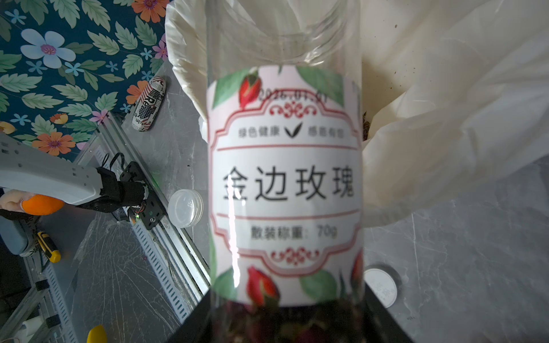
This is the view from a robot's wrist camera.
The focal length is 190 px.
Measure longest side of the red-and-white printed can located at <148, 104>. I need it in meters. roughly 0.163 m
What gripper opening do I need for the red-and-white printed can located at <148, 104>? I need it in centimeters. roughly 6.4 cm
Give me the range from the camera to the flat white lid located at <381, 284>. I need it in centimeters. roughly 35.1 cm
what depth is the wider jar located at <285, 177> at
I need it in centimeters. roughly 5.5 cm
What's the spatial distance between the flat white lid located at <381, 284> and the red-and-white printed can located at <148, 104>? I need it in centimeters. roughly 71.7 cm
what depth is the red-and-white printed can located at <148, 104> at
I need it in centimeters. roughly 56.2 cm
